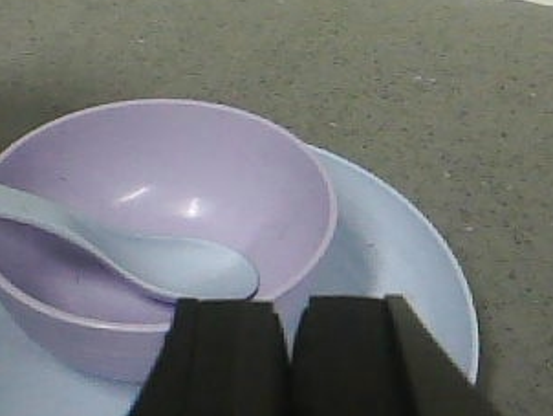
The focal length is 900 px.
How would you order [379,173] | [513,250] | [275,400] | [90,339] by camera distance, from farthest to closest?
[379,173], [513,250], [90,339], [275,400]

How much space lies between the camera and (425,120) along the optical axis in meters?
0.497

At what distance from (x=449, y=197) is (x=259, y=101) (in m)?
0.123

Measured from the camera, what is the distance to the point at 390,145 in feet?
1.562

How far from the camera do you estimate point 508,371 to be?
1.183 ft

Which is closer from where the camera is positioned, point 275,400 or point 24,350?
point 275,400

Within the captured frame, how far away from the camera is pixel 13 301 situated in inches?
11.61

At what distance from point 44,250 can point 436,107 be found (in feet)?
0.807

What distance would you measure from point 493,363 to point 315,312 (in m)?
0.268

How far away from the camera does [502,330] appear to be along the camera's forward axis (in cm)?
37.7

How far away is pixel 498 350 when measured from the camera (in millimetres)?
369

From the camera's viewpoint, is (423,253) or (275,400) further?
(423,253)

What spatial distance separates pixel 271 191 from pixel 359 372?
27.8 cm

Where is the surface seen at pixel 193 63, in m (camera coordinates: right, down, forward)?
(-0.049, -0.085, 0.531)

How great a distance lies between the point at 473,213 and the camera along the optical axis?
1.428ft

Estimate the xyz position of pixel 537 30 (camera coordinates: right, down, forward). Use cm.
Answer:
(17.3, -11.7, 59.3)

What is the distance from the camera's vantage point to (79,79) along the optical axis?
1.669ft

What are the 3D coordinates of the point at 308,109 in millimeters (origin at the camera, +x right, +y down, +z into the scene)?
(18, -54, 499)

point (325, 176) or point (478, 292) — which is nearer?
point (325, 176)

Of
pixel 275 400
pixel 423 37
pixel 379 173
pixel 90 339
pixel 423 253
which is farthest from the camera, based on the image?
pixel 423 37

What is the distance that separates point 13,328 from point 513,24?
39.3 cm

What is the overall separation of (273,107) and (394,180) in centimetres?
8.7

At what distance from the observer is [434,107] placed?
50.8 centimetres
